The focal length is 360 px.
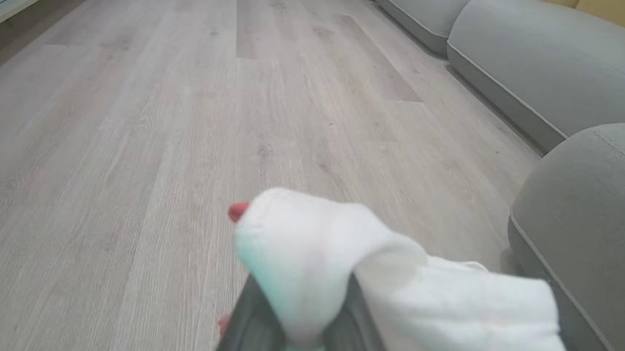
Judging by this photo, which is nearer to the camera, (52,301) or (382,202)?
(52,301)

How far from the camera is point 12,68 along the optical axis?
1.193 meters

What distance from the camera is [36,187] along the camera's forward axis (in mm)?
780

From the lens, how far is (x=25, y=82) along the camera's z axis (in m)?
1.128

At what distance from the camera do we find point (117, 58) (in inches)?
53.91

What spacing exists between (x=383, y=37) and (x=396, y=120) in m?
1.041

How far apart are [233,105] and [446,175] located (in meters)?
0.710

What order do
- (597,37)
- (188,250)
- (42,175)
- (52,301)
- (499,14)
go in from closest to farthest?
1. (52,301)
2. (188,250)
3. (42,175)
4. (597,37)
5. (499,14)

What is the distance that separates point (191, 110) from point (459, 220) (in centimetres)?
84.9

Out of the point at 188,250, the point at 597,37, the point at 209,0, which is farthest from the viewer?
the point at 209,0

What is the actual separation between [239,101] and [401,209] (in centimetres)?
66.8

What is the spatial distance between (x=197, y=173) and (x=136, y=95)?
0.463 m

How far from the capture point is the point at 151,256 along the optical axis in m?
0.682

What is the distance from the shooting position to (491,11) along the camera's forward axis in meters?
1.481

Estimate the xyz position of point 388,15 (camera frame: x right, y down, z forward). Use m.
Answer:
(0.529, -1.132, 2.532)

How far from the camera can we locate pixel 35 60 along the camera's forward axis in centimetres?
125.9

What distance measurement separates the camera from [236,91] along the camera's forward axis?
128.2cm

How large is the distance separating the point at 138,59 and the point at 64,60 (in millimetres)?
250

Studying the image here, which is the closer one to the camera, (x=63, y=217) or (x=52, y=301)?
(x=52, y=301)

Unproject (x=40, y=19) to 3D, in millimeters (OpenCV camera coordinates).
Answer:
(-1235, -710, 1582)

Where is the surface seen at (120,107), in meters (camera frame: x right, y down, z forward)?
(-0.589, -0.208, 1.083)

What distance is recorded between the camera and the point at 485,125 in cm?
134.8

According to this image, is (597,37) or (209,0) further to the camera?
(209,0)
